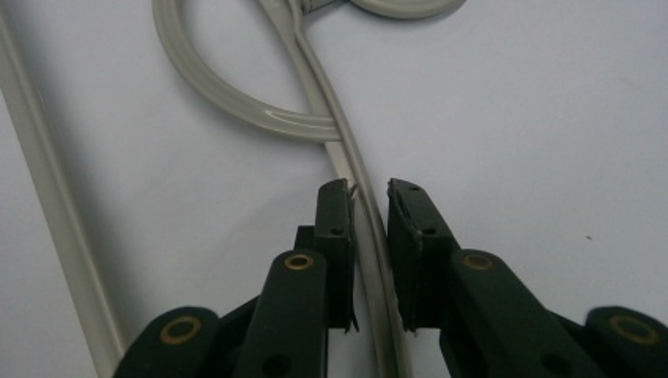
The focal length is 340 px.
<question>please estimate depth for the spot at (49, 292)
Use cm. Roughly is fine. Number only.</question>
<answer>9</answer>
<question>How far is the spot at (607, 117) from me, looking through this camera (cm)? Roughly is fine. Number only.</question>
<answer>13</answer>
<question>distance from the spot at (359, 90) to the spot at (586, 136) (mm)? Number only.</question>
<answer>84</answer>
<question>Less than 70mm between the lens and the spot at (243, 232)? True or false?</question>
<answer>false</answer>
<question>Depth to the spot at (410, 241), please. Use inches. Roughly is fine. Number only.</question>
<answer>3</answer>
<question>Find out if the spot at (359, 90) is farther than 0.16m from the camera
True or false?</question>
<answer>false</answer>
